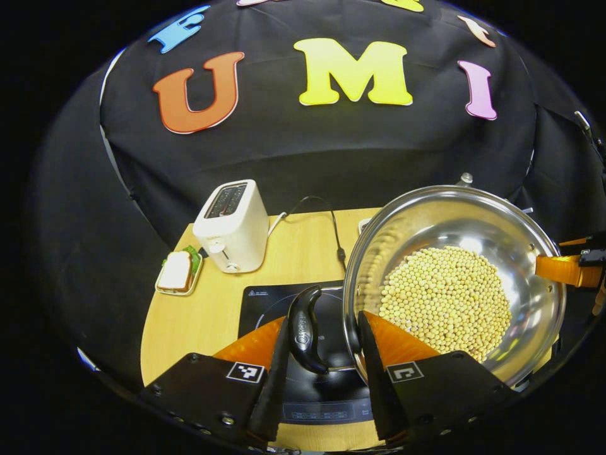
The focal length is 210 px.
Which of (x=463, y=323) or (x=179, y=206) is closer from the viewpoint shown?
(x=463, y=323)

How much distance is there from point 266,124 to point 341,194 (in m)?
0.360

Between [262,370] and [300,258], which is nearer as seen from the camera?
[262,370]

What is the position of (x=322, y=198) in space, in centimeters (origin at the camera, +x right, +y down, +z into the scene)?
(6.4, -11.1, 67.9)

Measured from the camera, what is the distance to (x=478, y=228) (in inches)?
7.49

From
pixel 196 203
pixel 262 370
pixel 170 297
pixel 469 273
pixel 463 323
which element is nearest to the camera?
pixel 262 370

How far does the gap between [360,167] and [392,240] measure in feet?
1.573

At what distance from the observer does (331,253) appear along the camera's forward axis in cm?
47.4

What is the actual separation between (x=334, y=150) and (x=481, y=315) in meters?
0.586

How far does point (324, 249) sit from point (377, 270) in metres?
0.293

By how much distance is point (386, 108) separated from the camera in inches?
18.73

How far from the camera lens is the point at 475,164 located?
20.26 inches

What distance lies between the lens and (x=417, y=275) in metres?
0.198

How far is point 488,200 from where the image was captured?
0.554 ft

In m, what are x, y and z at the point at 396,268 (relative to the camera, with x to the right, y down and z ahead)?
(0.107, 0.054, 0.210)

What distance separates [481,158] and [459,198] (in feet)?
2.015

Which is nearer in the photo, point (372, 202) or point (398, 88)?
point (398, 88)

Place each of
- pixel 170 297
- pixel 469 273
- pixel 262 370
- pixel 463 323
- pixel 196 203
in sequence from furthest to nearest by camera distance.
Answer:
pixel 196 203
pixel 170 297
pixel 469 273
pixel 463 323
pixel 262 370

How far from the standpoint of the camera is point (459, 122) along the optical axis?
438 mm

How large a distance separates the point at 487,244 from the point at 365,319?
21.6 cm

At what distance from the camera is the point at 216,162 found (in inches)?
22.65

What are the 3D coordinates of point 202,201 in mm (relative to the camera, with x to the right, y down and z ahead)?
(-367, -107, 667)

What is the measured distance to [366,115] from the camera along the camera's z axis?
0.497 m
